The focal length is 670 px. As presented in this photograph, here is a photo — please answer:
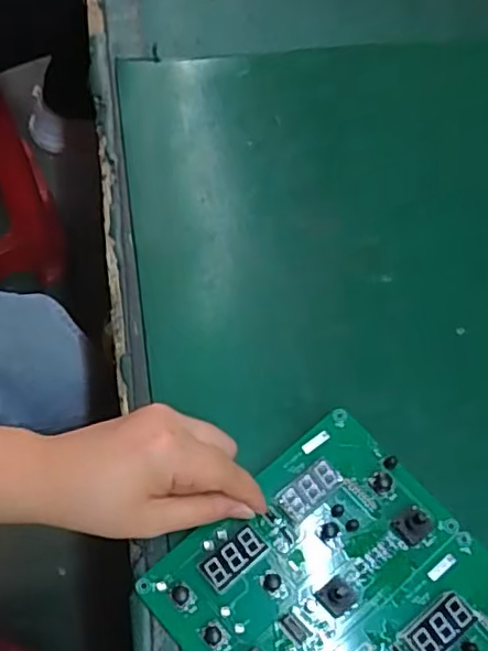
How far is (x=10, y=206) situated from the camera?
112.2cm

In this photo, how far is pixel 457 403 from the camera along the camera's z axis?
1.516 ft

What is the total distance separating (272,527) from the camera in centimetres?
37.9

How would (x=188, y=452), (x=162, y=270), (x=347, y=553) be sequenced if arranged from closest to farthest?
(x=188, y=452), (x=347, y=553), (x=162, y=270)

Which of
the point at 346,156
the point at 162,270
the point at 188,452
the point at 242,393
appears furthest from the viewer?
the point at 346,156

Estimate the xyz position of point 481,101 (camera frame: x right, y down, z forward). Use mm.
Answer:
(196, -181, 608)

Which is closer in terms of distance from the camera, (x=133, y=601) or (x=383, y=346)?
(x=133, y=601)

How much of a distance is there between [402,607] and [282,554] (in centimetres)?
7.3

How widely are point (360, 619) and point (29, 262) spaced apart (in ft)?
3.271

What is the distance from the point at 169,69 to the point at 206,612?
0.442 meters

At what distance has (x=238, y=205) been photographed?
1.730 feet

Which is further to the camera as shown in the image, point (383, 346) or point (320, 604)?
point (383, 346)

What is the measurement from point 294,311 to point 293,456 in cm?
12.1

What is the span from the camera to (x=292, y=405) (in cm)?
44.0

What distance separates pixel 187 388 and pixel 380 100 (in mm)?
306

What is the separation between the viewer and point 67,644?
938 millimetres

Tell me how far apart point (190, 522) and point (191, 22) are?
458 millimetres

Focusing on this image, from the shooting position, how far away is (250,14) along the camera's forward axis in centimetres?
65.9

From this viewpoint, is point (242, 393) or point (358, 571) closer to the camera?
point (358, 571)

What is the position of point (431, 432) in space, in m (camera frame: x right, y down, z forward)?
(0.125, 0.073, 0.450)

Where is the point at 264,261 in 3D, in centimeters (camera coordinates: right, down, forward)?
(1.4, -4.4, 50.6)

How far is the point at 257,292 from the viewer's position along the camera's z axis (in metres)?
0.490

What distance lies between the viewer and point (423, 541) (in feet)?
1.252
